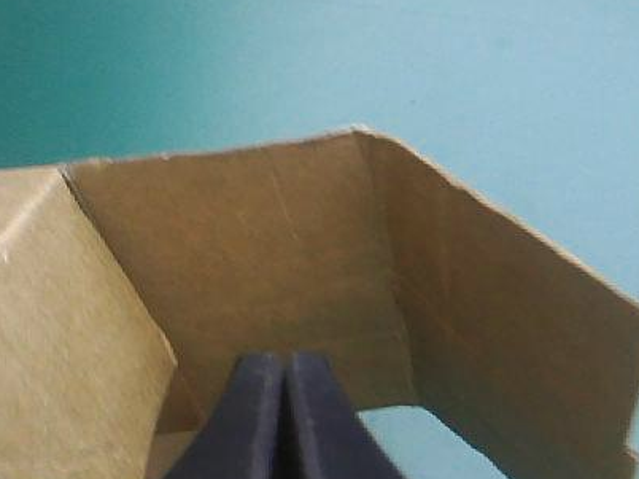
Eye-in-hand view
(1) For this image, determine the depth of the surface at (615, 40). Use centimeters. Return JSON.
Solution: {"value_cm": 58.4}
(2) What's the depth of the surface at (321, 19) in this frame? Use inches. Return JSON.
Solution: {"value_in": 23.0}
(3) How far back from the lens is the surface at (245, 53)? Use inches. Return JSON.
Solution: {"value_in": 22.2}
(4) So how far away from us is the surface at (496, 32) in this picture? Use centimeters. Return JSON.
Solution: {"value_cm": 58.3}
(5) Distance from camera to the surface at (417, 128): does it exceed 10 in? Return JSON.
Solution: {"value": true}
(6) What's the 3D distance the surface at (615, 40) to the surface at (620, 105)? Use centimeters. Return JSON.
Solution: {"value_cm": 6.2}
